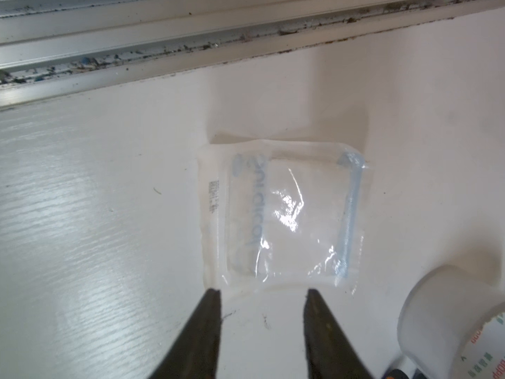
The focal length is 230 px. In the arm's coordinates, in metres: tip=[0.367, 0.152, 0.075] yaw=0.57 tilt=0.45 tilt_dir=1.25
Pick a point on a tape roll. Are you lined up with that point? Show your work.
Tape roll: pixel (463, 325)
Where the gripper would land: (230, 234)
Gap right in the picture ~ 0.163 m
Gap up in the picture ~ -0.074 m
Picture right, in the arm's axes = (cos(yaw), sin(yaw)) = (cos(0.57), sin(0.57)) = (0.842, 0.540)
Picture up, in the arm's axes = (-sin(yaw), cos(yaw)) = (-0.540, 0.842)
Move = gap right * picture right + gap up * picture up = 0.163 * (0.842, 0.540) + (-0.074) * (-0.540, 0.842) = (0.177, 0.026) m
Goal = tip + move = (0.367, 0.152) + (0.177, 0.026) = (0.544, 0.178) m
Distance to move = sqrt(0.177**2 + 0.026**2) = 0.179 m
Lined up (within 0.02 m)? 0.179 >= 0.02, so no
